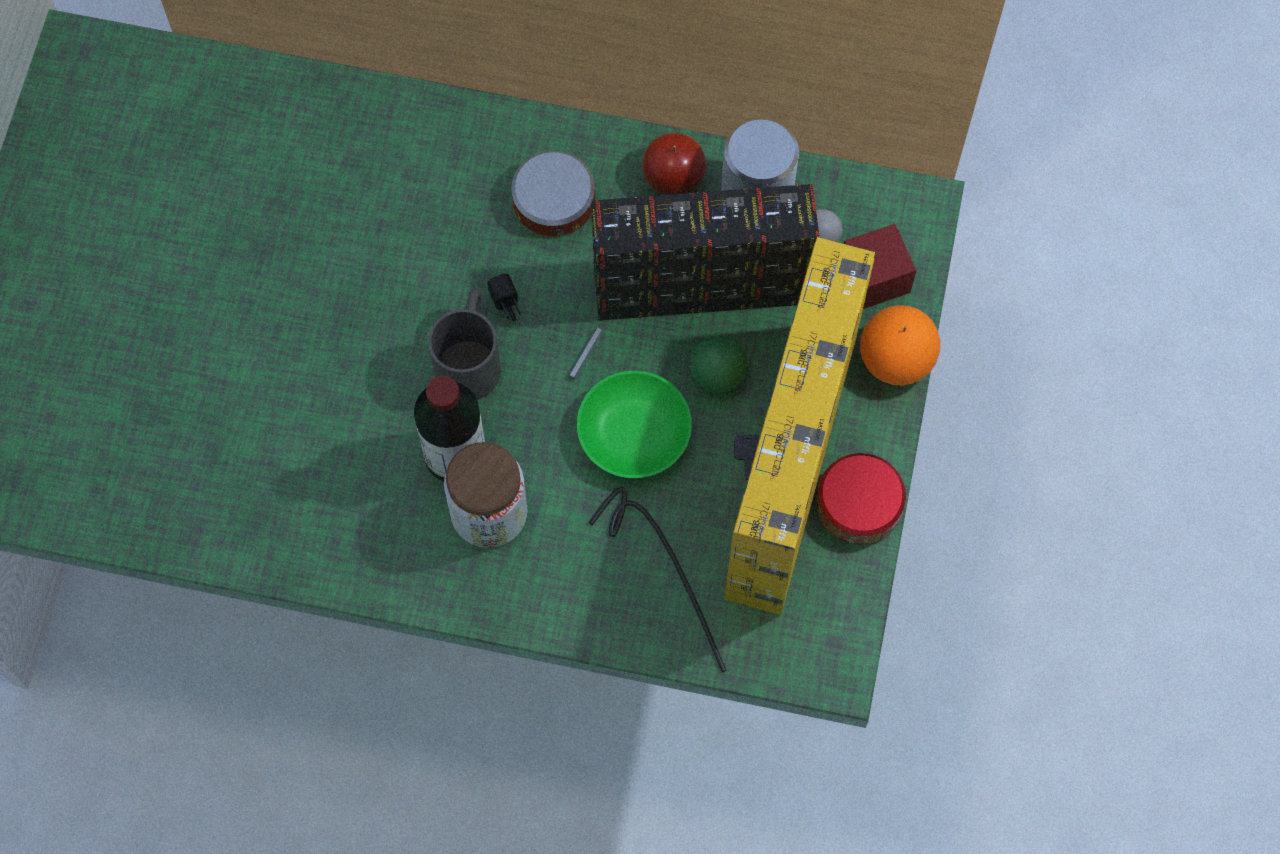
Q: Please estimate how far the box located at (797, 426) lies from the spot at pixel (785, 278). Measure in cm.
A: 25 cm.
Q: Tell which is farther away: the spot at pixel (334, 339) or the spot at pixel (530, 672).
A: The spot at pixel (530, 672).
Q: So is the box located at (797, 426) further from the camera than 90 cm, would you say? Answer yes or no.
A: Yes.
